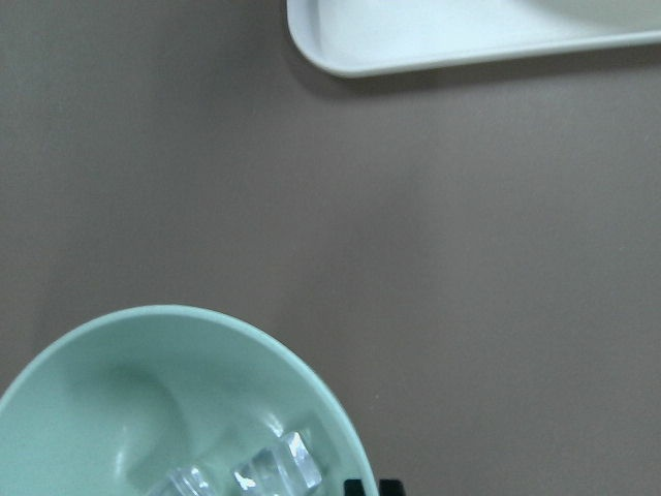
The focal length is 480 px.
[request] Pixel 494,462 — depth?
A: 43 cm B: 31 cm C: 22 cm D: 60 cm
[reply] C
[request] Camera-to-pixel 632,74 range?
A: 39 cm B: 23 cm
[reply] B
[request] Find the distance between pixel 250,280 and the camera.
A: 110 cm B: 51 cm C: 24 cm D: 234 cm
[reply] C
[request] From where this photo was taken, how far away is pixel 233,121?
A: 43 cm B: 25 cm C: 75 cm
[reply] B
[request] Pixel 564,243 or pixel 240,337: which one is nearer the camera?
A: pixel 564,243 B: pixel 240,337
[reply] B
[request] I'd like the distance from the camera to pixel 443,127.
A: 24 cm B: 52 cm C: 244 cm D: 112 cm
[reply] A
